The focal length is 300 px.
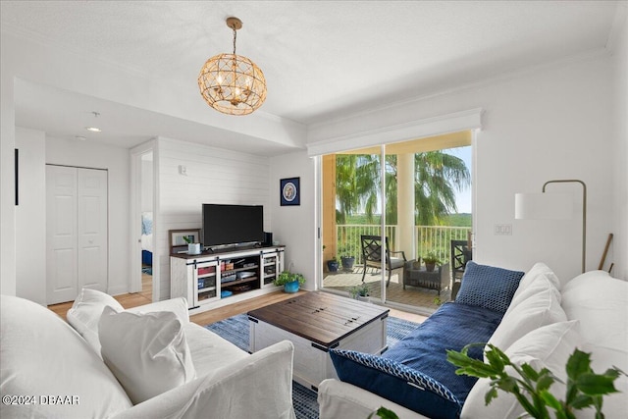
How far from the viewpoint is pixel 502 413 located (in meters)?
0.91

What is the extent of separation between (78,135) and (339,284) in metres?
4.24

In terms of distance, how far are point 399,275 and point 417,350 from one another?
2.39 m

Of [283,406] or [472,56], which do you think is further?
[472,56]

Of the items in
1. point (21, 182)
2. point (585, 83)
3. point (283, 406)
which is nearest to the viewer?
point (283, 406)

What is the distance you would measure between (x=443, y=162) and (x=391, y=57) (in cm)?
149

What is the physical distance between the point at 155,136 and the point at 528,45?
4.24 meters

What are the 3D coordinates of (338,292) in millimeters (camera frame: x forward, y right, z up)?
(4715, 378, -1313)

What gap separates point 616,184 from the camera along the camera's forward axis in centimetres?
240

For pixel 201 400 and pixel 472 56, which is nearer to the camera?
pixel 201 400

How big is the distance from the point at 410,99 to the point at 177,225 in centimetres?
353

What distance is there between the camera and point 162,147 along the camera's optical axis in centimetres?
403

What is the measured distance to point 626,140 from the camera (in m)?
2.03

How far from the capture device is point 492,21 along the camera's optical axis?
7.36 ft

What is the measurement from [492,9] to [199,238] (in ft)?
13.7

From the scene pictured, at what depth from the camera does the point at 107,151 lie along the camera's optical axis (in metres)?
4.58

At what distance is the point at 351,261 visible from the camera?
15.2 ft

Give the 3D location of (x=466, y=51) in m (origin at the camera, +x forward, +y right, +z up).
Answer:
(2.66, 1.35, 1.40)

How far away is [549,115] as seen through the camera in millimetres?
2883

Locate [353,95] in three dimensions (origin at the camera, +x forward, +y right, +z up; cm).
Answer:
(363, 48, 138)

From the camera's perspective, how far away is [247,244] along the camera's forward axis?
5051mm

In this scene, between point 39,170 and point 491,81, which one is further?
point 39,170

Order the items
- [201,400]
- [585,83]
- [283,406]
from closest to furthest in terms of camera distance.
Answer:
1. [201,400]
2. [283,406]
3. [585,83]
